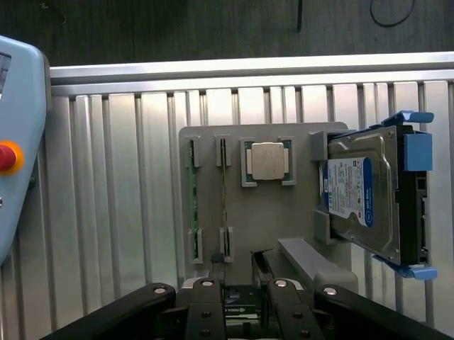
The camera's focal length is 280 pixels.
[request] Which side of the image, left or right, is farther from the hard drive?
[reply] left
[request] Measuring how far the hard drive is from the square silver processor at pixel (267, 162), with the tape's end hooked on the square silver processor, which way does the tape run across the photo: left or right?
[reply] right
